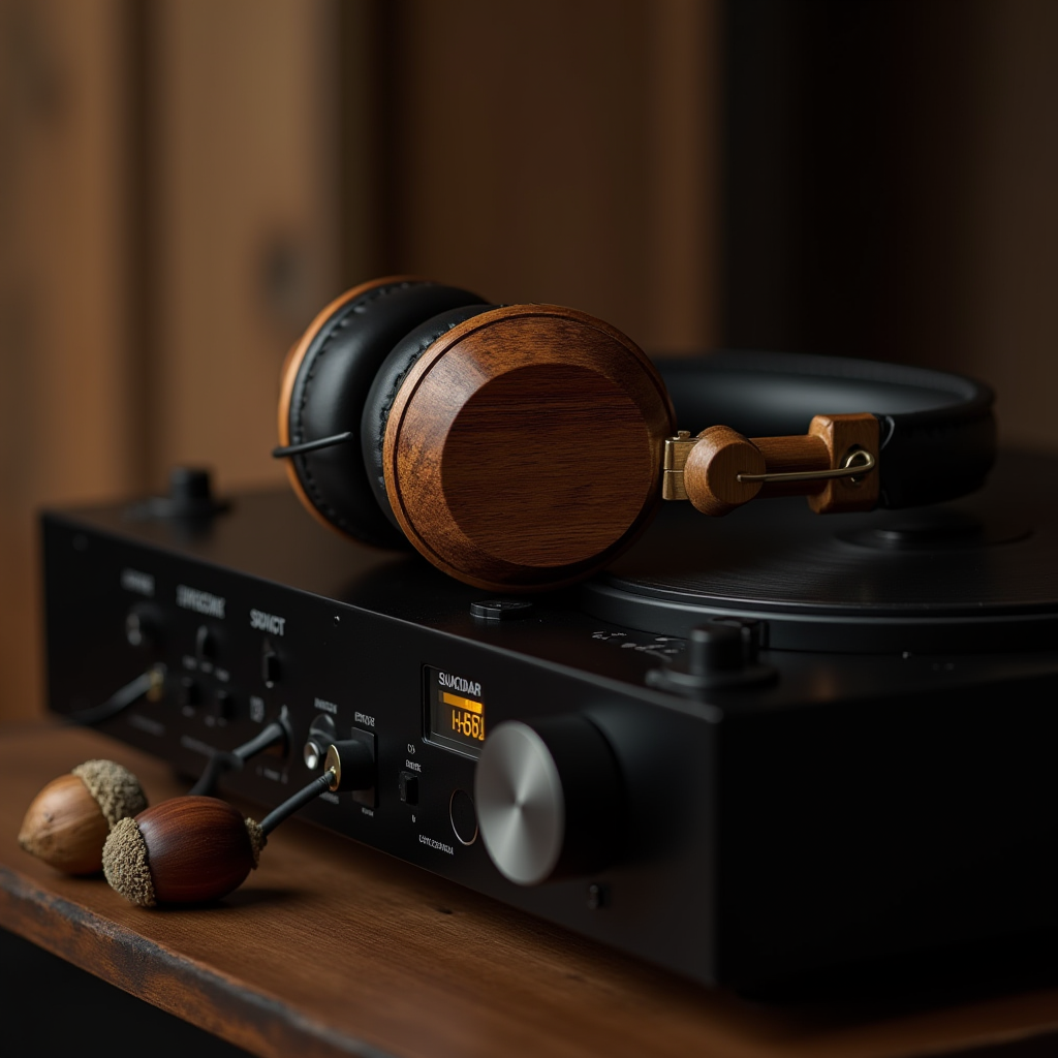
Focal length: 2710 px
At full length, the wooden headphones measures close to 179 mm.
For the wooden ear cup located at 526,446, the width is 76 mm.
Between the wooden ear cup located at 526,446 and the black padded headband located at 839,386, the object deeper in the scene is the black padded headband.
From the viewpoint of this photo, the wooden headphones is 683 mm away.
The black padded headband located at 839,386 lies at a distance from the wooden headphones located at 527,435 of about 177 mm.
